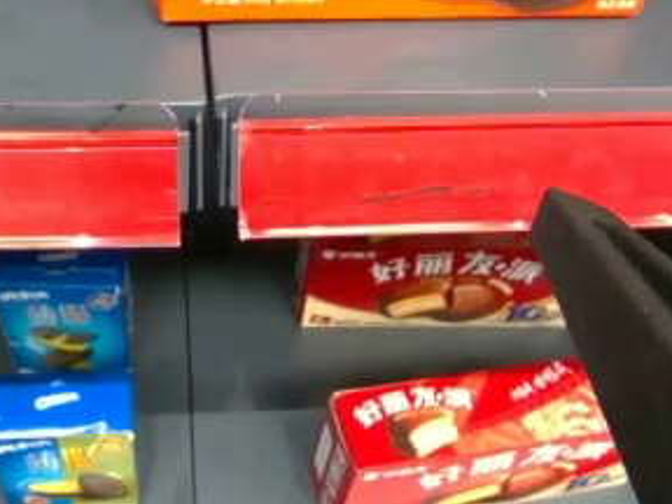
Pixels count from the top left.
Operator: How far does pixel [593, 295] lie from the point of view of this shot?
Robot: 11.5 centimeters
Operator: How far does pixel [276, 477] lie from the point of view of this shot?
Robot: 60.3 centimeters
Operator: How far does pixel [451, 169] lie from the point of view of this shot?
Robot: 27.0 centimeters
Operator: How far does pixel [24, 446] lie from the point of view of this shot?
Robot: 46.3 centimeters
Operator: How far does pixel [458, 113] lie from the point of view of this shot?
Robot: 26.8 centimeters
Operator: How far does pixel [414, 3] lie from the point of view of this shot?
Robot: 28.3 centimeters
